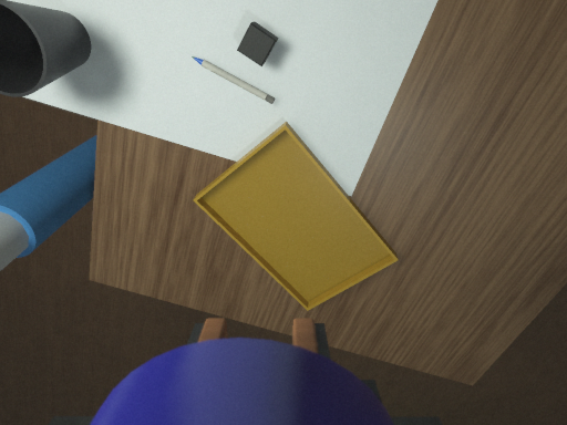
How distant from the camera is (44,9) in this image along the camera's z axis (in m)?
0.355

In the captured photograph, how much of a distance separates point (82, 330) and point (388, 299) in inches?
60.89

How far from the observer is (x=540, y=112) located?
41.3 centimetres

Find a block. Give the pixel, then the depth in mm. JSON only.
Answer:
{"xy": [257, 43], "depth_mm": 371}

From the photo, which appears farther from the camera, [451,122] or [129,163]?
[129,163]

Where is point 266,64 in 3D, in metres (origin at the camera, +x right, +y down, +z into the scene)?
(-0.019, -0.162, 0.408)

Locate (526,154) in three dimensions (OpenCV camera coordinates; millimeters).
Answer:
(286, -68, 437)

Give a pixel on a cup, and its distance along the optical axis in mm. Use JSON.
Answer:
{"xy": [24, 50], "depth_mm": 388}

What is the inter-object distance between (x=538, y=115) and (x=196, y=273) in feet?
1.590

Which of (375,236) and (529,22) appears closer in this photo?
(529,22)

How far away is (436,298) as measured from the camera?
1.811 feet

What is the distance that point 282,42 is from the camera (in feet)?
1.299

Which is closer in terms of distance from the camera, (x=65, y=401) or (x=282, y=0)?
(x=282, y=0)

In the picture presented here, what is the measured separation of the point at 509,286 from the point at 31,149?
1378 millimetres

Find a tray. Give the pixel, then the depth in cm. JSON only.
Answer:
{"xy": [296, 219], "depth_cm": 49.9}

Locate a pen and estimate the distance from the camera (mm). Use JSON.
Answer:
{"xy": [235, 80], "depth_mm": 411}

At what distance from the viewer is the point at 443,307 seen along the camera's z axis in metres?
0.559

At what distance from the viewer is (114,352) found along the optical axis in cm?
169.3

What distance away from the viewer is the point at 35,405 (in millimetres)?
1947

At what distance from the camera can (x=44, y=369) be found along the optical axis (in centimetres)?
179.0

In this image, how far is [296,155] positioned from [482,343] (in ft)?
1.415
